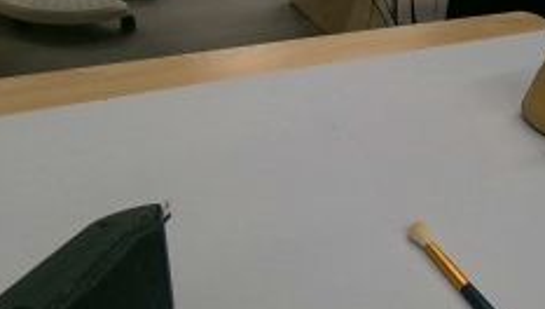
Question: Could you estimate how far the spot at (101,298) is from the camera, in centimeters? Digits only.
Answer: 7.2

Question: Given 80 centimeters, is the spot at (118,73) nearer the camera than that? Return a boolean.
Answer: True

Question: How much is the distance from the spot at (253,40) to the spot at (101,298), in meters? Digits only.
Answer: 1.953

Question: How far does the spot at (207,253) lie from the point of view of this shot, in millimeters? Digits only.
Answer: 294

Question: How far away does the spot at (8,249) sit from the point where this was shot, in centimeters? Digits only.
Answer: 29.4

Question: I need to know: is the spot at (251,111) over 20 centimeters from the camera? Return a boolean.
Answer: True

